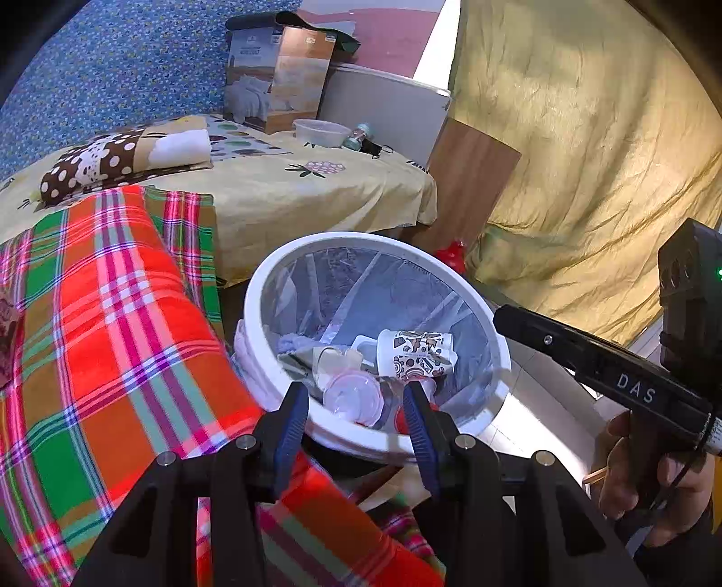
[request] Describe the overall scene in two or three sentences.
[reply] A black two-fingered gripper is held over a round, lined container with cups and other rubbish inside. A bright plaid cloth lies on the left, and behind it is a bed with a pale yellow cover. A large yellow cloth hangs on the right, and the wall at the back left is blue and patterned.
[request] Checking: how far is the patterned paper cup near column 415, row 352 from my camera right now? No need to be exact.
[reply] 28 centimeters
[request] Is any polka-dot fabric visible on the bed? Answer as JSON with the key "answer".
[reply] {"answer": "yes"}
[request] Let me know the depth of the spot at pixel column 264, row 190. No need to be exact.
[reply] 51 centimeters
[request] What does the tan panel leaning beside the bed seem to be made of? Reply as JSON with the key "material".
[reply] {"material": "wood"}
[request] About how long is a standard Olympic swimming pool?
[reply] An Olympic swimming pool is 50 metres long.
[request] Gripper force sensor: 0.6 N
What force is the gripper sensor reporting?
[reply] 0.6 N
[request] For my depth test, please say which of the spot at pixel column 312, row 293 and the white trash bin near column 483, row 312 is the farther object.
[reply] the spot at pixel column 312, row 293
